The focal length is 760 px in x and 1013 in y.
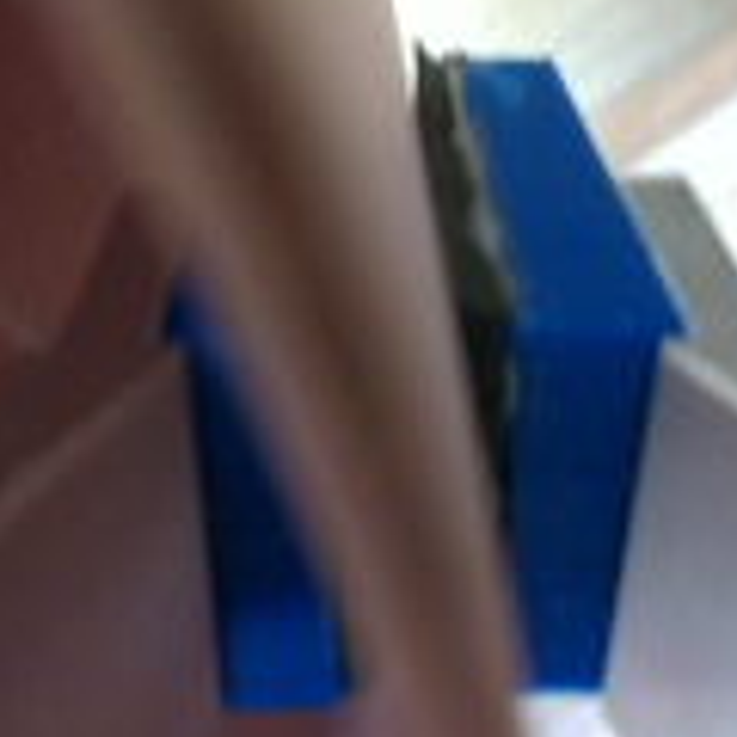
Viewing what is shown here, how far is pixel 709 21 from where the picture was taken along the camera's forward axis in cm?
39.5

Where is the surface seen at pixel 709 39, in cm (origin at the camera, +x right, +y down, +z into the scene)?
(17.7, -12.8, 39.7)

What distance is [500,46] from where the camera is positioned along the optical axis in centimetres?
37.3

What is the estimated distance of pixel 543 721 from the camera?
49.7 cm

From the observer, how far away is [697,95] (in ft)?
1.326

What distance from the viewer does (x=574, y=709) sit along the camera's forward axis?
0.503m

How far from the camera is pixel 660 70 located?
395 mm

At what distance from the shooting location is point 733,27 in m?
0.399

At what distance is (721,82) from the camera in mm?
405

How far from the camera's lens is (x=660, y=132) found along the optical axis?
40.5 cm
